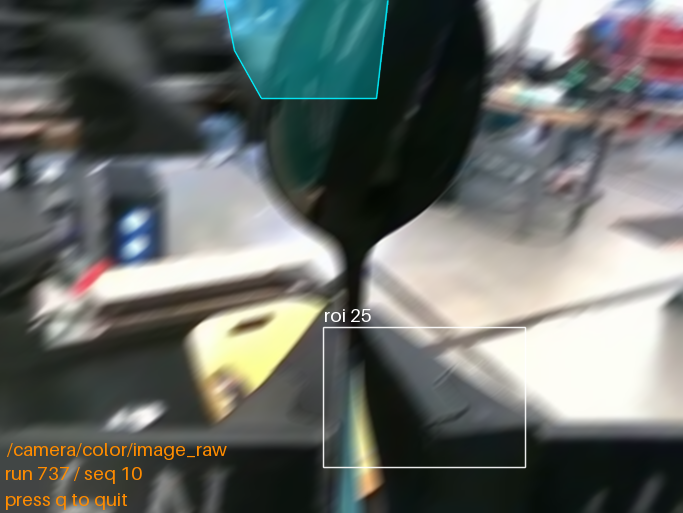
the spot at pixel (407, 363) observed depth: 0.08 meters
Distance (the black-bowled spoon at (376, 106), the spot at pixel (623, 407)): 2.10 meters
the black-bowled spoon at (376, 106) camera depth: 0.09 meters
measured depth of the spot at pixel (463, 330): 2.14 meters
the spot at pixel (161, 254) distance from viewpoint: 1.96 meters
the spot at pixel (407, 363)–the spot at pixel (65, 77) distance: 0.19 meters
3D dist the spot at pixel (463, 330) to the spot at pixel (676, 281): 1.62 meters
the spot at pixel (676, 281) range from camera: 2.85 meters
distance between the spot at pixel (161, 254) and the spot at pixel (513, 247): 2.17 meters
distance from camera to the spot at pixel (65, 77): 0.19 meters
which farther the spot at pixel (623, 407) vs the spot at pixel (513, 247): the spot at pixel (513, 247)
